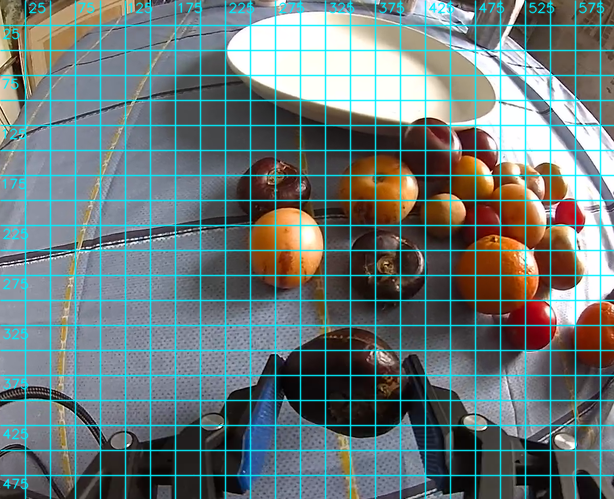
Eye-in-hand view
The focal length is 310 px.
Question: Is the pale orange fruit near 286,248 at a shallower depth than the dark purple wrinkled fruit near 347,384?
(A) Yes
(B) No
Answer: B

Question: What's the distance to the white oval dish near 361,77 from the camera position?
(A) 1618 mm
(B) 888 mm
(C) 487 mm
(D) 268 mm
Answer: D

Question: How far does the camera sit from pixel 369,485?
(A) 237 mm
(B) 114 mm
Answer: B

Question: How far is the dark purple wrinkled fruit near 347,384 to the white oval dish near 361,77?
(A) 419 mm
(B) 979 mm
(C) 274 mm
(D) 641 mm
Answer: C

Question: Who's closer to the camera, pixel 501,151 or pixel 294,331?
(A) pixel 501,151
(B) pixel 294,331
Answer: B

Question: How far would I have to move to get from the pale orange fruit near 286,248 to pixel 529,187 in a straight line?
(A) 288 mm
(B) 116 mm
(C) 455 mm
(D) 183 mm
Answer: D

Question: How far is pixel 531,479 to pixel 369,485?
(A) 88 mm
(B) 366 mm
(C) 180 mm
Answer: A

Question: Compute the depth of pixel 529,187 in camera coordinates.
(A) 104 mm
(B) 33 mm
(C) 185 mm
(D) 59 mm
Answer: C

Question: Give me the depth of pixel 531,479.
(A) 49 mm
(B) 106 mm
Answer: A

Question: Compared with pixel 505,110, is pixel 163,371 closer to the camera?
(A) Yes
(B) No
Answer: A

